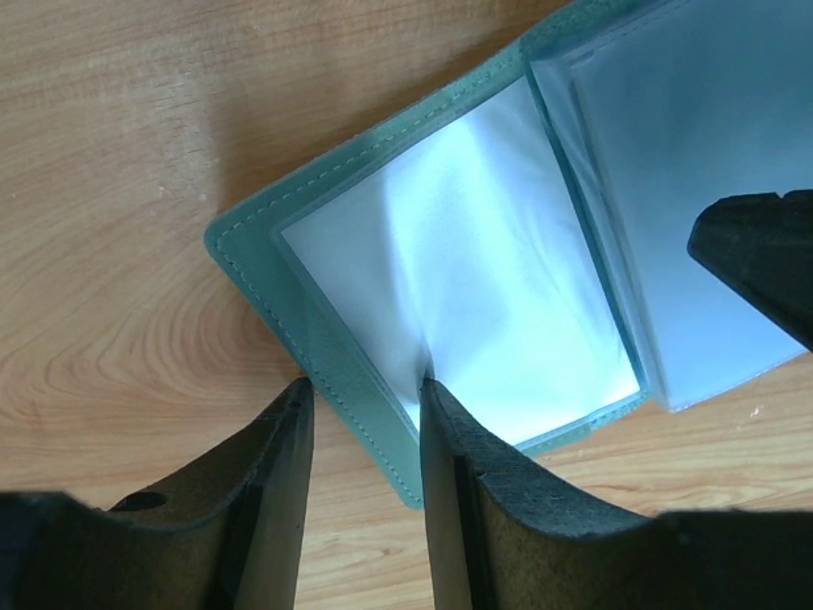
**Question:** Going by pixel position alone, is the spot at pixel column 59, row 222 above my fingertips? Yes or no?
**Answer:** Yes.

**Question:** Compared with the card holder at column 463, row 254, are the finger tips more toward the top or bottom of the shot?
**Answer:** Bottom.

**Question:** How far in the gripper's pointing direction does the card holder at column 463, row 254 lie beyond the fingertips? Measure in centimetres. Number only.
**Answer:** 1.5

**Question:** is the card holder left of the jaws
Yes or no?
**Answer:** No.

